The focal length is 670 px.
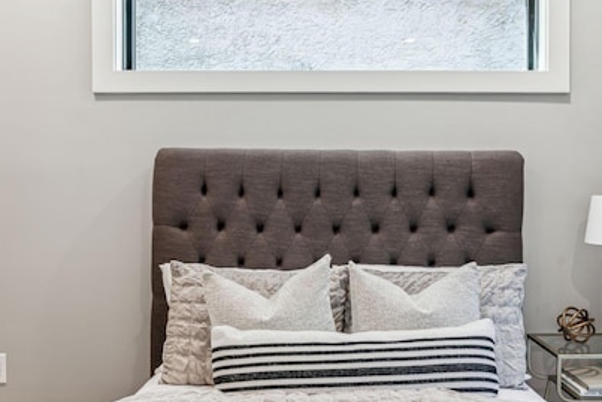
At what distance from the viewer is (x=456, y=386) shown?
2.09m

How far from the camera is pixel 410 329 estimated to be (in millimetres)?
2250

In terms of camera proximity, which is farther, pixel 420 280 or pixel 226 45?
pixel 226 45

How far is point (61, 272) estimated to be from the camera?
117 inches

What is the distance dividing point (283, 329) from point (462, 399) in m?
0.69

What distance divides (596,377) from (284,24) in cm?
196

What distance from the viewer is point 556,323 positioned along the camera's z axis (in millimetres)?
2821

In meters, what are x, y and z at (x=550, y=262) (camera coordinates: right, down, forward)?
(1.08, 0.26, 2.83)

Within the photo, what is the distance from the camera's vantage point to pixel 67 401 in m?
2.96

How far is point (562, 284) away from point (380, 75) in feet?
3.92

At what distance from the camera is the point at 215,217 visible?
278 cm

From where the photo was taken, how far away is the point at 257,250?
2.74 m

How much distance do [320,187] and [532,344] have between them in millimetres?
1136

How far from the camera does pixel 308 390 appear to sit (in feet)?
6.85

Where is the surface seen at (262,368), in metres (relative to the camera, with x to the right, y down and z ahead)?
(-0.12, 0.53, 2.13)

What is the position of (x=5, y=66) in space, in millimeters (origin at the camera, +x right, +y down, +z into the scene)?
(-1261, -575, 2984)

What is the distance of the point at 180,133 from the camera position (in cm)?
293

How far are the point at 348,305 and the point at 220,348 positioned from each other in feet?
1.76

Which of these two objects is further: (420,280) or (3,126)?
(3,126)

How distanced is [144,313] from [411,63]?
5.25ft

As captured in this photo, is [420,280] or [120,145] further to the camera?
[120,145]
